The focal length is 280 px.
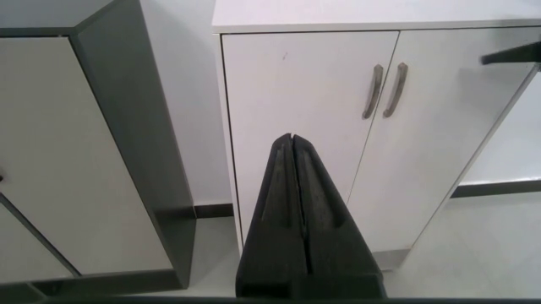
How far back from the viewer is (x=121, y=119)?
0.443 meters

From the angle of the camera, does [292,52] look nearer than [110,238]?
Yes

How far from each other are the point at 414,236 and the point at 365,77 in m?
0.529

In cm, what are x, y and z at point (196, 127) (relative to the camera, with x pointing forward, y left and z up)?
(73.2, 19.3, 7.6)

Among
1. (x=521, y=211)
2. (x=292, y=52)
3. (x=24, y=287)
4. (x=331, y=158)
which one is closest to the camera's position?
(x=292, y=52)

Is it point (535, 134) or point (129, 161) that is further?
point (535, 134)

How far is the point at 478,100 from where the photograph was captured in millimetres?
450

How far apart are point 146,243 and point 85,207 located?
160 mm

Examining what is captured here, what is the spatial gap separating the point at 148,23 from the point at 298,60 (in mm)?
364

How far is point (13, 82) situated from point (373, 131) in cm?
52.6

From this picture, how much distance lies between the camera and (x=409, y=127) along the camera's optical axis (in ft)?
1.556

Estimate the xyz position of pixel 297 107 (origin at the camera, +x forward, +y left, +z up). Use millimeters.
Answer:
(417, -42, 72)

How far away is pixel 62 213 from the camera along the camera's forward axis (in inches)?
21.09

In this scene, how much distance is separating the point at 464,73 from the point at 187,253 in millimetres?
796

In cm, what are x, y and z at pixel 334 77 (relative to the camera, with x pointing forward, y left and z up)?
(39.2, -9.2, 11.1)

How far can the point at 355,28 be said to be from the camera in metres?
0.351

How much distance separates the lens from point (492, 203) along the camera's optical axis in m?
1.026

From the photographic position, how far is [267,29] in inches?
13.37

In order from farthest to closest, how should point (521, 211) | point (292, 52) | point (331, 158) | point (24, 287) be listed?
point (521, 211) > point (24, 287) > point (331, 158) > point (292, 52)

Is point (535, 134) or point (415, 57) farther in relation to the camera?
point (535, 134)

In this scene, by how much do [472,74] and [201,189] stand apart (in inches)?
29.65

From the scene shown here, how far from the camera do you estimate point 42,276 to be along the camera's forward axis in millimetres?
675

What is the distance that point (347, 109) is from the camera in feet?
1.412
